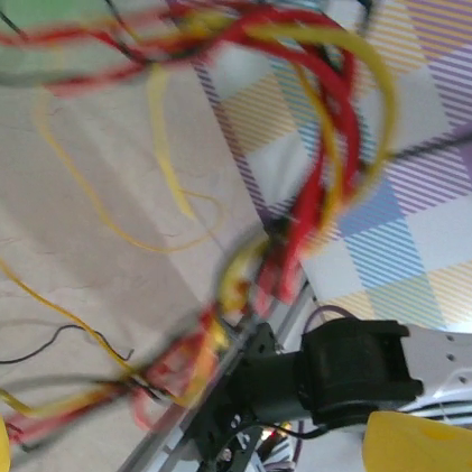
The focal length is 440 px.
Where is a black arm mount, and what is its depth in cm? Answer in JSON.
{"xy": [346, 375], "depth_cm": 33.9}
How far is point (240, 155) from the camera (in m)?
0.68
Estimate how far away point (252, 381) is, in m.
0.40
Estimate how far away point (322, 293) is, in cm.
70.2
